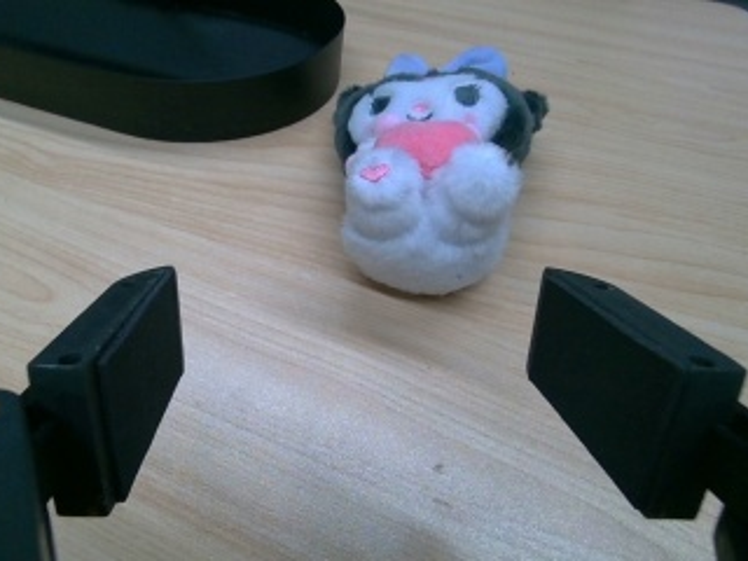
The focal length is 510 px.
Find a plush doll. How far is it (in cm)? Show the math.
Position in the image: (438, 125)
Edges: (347, 179), (517, 166)
Span in pixels = sqrt((517 - 347)^2 + (179 - 166)^2) = 170 px
Actual span: about 4.7 cm
Distance from the camera = focal length * actual span / span in pixels = 510 * 4.7 / 170 = 14.1 cm
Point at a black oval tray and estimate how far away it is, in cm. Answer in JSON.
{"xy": [80, 71], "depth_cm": 22.6}
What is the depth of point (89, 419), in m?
0.07
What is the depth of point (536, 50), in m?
0.33
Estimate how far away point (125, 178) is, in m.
0.22
